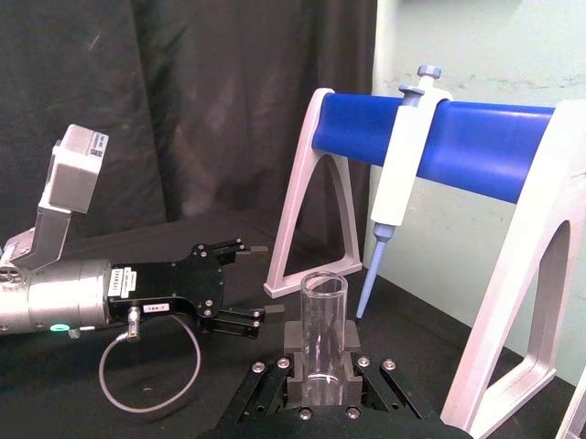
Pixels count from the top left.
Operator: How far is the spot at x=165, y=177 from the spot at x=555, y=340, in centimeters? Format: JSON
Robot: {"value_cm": 66.3}
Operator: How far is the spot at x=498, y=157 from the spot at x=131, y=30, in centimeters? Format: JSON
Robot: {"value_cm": 59.1}
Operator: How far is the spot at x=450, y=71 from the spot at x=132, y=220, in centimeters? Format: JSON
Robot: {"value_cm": 69.0}
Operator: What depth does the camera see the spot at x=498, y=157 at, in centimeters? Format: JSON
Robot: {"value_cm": 26.9}
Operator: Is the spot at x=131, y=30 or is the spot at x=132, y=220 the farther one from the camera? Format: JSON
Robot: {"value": "spot at x=132, y=220"}
